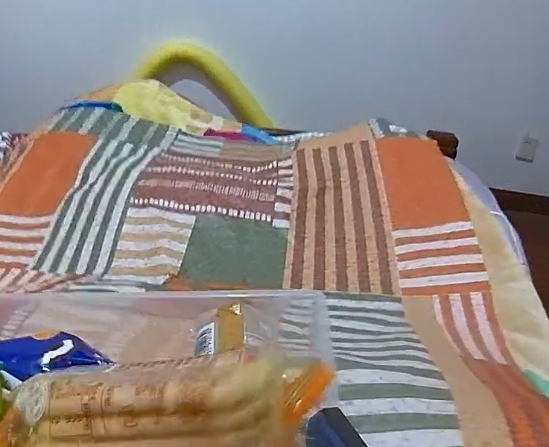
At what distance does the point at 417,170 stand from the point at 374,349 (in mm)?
339

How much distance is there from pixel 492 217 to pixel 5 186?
2.176 ft

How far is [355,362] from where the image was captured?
287mm

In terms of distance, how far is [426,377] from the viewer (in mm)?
274

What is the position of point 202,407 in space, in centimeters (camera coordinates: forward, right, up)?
(10.8, -1.7, -4.6)

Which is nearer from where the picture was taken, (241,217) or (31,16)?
(241,217)

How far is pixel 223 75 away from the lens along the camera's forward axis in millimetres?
1460

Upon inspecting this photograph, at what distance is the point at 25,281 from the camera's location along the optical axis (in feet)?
1.51

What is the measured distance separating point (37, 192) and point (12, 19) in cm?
115.1

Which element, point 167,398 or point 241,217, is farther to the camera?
point 241,217

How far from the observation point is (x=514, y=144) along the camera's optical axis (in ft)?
5.14

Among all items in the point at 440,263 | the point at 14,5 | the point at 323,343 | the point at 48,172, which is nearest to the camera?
the point at 323,343

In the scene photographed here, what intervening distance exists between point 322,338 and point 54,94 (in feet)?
5.24

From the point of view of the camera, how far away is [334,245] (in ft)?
1.73

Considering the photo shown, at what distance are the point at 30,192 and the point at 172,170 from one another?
207mm

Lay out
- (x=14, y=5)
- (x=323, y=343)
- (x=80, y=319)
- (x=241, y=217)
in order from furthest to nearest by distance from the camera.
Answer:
1. (x=14, y=5)
2. (x=241, y=217)
3. (x=80, y=319)
4. (x=323, y=343)

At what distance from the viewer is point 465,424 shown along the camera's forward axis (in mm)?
232

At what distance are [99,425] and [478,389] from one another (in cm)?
24.8

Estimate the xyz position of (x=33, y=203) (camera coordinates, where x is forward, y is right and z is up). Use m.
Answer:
(0.572, -0.326, 0.035)

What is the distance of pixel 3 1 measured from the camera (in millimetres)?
1285

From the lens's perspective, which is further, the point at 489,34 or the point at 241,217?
the point at 489,34

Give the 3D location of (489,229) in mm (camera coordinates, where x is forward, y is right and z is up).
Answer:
(505, 257, 2)

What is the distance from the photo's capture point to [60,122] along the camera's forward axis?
70.8 cm
